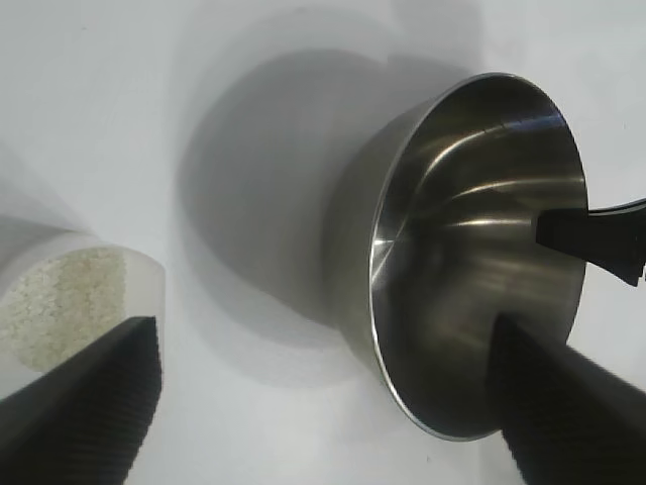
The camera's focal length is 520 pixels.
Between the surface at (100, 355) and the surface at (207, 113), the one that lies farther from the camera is the surface at (207, 113).
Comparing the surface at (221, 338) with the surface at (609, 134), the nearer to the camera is the surface at (221, 338).
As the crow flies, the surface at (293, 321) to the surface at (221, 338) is 54 mm.
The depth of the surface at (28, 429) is 73 mm.
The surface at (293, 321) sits 368 mm from the camera.
